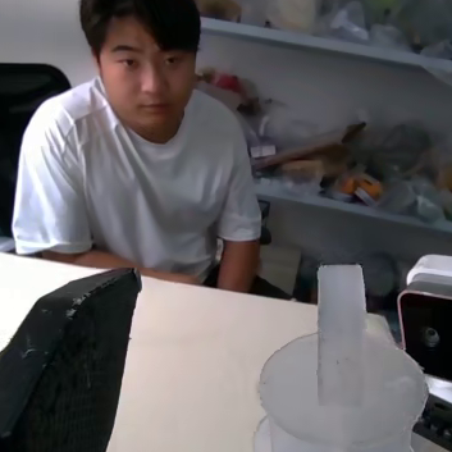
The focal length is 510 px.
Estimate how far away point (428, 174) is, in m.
1.629
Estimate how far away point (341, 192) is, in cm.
157.9
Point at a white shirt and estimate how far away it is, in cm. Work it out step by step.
Position in the image: (99, 188)
Edges: (19, 162), (254, 192)
Size in the image = √((254 - 19)² + (192 - 162)²) = 237 px
True size ≈ 46.5 cm
Depth = focal length × true size / size in the image = 510 × 46.5 / 237 = 100.1 cm
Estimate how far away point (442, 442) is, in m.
0.164
